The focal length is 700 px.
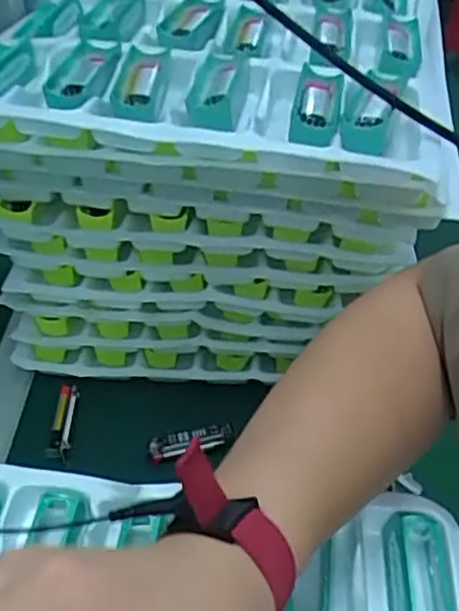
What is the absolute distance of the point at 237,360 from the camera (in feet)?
1.94

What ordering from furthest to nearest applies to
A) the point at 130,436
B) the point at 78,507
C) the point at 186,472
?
the point at 130,436, the point at 78,507, the point at 186,472

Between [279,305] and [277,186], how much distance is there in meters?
0.12

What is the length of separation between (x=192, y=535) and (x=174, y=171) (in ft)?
0.85

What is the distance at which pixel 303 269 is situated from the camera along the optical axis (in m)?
0.53

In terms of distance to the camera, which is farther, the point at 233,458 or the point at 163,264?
the point at 163,264

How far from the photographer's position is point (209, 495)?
253 mm

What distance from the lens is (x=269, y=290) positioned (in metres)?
0.54

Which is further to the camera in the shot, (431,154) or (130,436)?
(130,436)

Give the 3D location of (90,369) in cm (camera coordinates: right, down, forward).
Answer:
(-11.7, 5.5, 58.7)

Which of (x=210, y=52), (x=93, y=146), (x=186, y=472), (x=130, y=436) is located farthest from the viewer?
(x=130, y=436)

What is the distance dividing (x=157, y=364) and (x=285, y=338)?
114 millimetres

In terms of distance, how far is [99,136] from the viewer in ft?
1.38

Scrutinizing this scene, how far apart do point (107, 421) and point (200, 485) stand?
337 millimetres

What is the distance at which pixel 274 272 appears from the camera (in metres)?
0.53

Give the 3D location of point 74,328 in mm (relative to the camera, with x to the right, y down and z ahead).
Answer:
(-133, 20, 603)

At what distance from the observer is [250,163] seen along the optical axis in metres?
0.42

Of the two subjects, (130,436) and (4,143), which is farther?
(130,436)

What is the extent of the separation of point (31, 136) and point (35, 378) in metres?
0.23

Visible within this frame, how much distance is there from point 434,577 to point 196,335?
0.28 m

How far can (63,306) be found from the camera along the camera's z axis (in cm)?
56.2

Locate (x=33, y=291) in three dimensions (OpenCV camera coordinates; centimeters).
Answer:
(-15.2, -1.1, 54.6)

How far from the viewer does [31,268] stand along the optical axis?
1.789 ft
